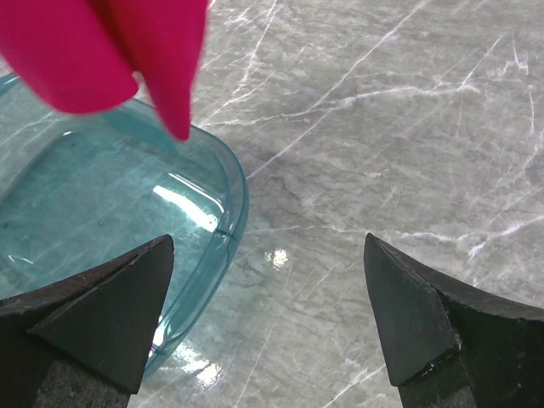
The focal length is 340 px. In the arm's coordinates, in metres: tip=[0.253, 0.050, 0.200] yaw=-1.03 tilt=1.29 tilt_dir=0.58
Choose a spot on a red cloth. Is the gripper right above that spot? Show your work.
Red cloth: pixel (76, 50)
Where the gripper would land: (305, 301)
Gap right in the picture ~ -0.096 m
Gap up in the picture ~ 0.098 m
Picture right, in the arm's axes = (cos(yaw), sin(yaw)) = (cos(-1.03), sin(-1.03)) = (0.515, -0.857)
Picture up, in the arm's axes = (-sin(yaw), cos(yaw)) = (0.857, 0.515)
Move = gap right * picture right + gap up * picture up = -0.096 * (0.515, -0.857) + 0.098 * (0.857, 0.515) = (0.035, 0.133) m
Goal = tip + move = (0.253, 0.050) + (0.035, 0.133) = (0.288, 0.183) m
Length of the move = sqrt(0.035**2 + 0.133**2) = 0.138 m
Lined up (within 0.02 m)? 0.138 >= 0.02, so no
